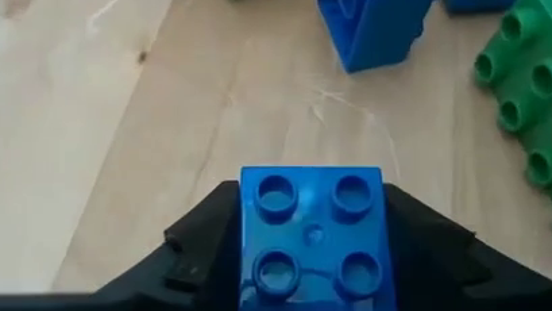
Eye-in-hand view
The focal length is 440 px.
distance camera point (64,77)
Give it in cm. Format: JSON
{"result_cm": 12.2}
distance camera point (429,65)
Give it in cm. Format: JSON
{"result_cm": 13.0}
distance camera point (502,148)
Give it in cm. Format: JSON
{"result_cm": 11.9}
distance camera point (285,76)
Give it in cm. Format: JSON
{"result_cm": 12.6}
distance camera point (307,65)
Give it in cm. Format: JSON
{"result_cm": 12.8}
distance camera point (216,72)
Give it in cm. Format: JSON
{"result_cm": 12.5}
